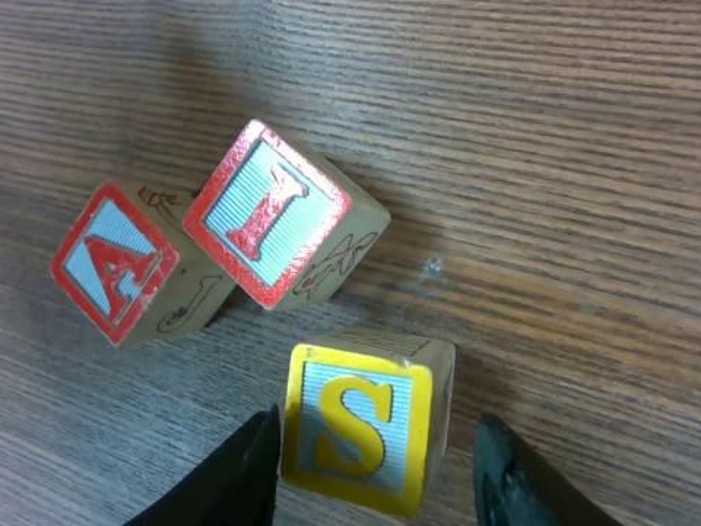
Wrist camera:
Along the optical axis, the point at column 48, row 349 is offset behind the point at column 225, row 392 by 2.4 cm.
The range from the camera to the point at column 447, row 485 is 11.5 cm.
Straight-line distance, the point at column 447, row 485 to the point at column 48, row 349: 13.5 cm.
The distance separating the point at column 465, row 69 and the point at column 654, row 329 is roughly 7.4 cm.
